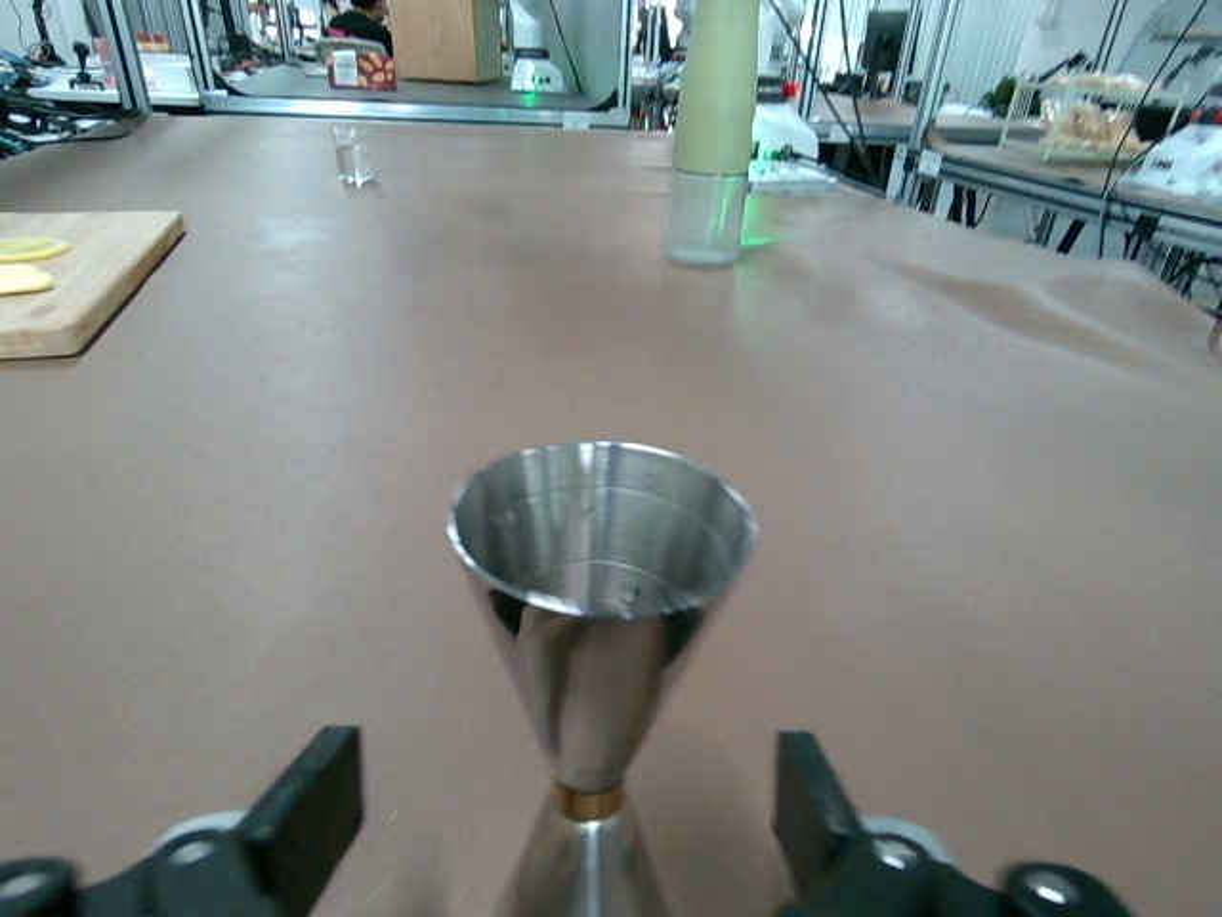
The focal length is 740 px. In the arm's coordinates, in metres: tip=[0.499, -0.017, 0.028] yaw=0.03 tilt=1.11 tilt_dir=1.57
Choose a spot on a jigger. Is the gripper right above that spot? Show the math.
Jigger: pixel (600, 631)
Going straight down, the gripper lands at: (571, 746)
Gap right in the picture ≈ 0.005 m
Gap up in the picture ≈ -0.027 m (as if seen from straight overhead; perspective puts the point's pixel above the landing spot)
Picture right, in the arm's axes = (cos(yaw), sin(yaw)) = (cos(0.03), sin(0.03)) = (1.000, 0.030)
Picture up, in the arm's axes = (-sin(yaw), cos(yaw)) = (-0.030, 1.000)
Move = gap right · picture right + gap up · picture up = 0.005 · (1.000, 0.030) + (-0.027) · (-0.030, 1.000) = (0.006, -0.027) m
Goal = tip + move = (0.499, -0.017) + (0.006, -0.027) = (0.505, -0.044) m
Distance to move = √(0.006² + (-0.027)²) = 0.028 m
Lined up (within 0.02 m)? 0.028 ≥ 0.02, so no
